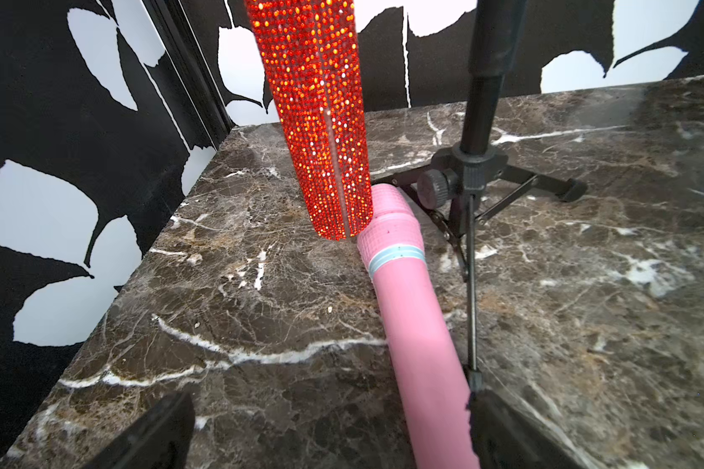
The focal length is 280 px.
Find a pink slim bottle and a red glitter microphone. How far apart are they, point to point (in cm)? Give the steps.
Pink slim bottle: pixel (433, 386), depth ≈ 13.1 cm
Red glitter microphone: pixel (303, 28), depth ≈ 9.3 cm
Difference across the image ≈ 14.0 cm
Depth difference = 13.1 − 9.3 = 3.8 cm
Straight-line distance = √(difference across the image² + depth difference²) = √(14.0² + 3.8²) = 14.5 cm
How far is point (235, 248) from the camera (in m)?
0.262
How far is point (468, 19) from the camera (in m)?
0.325
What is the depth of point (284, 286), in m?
0.224
